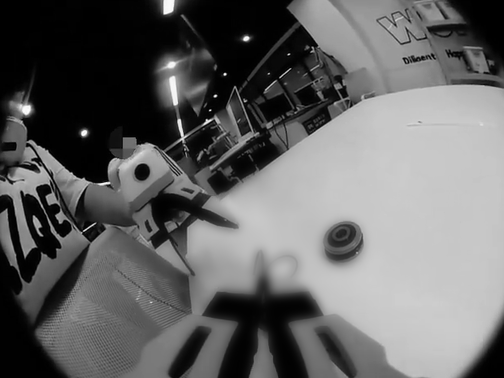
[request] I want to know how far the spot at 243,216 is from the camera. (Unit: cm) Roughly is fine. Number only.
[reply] 38
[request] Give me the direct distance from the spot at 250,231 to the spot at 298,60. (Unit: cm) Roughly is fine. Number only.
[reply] 387
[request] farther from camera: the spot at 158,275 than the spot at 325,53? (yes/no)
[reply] No
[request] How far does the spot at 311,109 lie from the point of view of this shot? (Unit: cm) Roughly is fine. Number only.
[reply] 191
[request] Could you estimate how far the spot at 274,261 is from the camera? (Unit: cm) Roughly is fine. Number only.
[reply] 21
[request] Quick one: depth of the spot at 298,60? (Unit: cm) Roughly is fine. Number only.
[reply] 280
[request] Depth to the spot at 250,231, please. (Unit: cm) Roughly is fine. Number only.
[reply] 31
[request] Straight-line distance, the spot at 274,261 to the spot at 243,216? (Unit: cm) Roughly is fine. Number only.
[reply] 18
